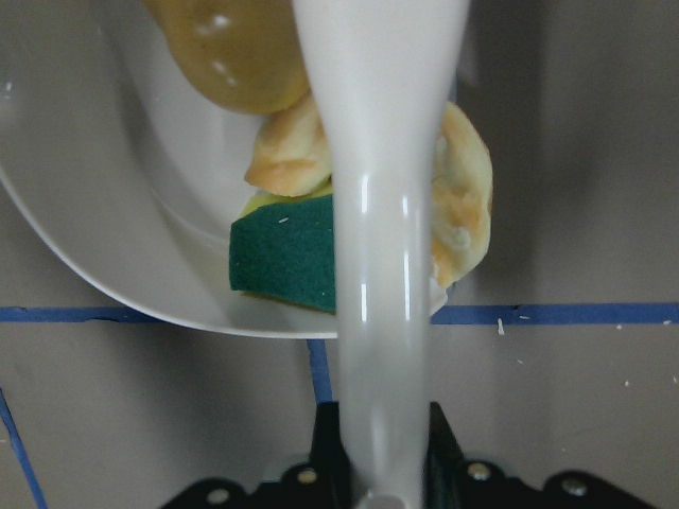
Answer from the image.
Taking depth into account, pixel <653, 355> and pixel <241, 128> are 21 centimetres apart.
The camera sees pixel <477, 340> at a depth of 23 centimetres.
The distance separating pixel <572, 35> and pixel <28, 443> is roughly 40 centimetres.
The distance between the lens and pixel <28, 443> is 34 centimetres.
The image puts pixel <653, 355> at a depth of 21 centimetres.
